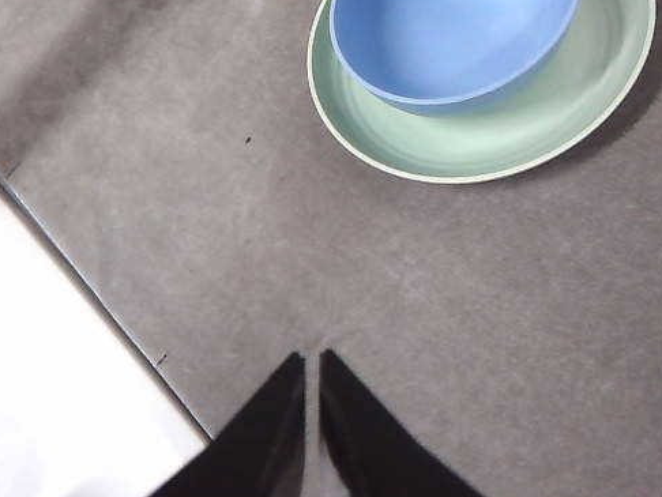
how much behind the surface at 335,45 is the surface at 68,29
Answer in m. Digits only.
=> 0.163
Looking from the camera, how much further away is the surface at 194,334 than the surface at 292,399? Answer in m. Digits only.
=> 0.294
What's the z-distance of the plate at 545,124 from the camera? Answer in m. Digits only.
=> 0.353
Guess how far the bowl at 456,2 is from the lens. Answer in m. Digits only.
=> 0.389
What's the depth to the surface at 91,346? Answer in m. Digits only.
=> 0.417
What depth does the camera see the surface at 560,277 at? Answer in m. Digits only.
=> 0.332
